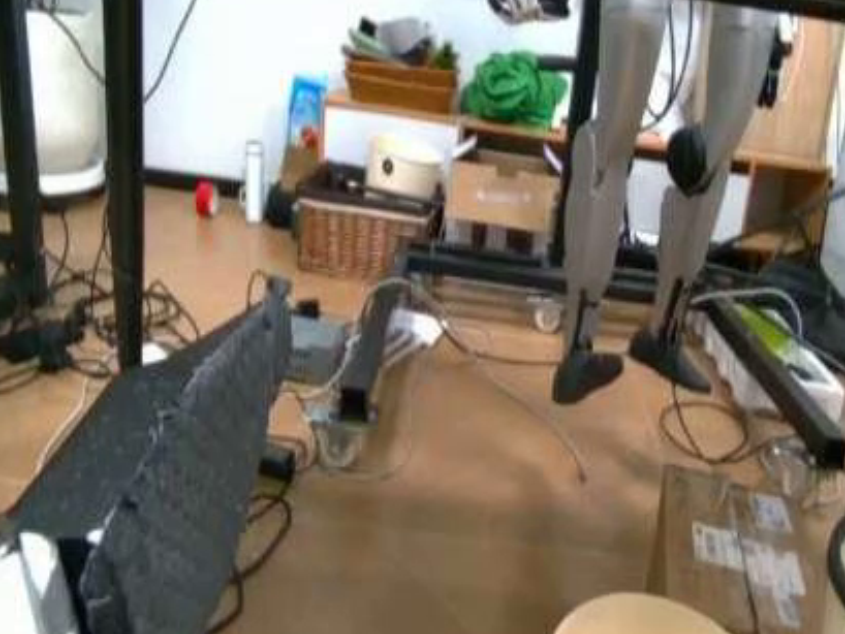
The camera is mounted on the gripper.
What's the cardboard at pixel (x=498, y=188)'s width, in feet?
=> About 1.1 ft
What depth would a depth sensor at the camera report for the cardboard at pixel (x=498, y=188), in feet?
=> About 6.9 ft
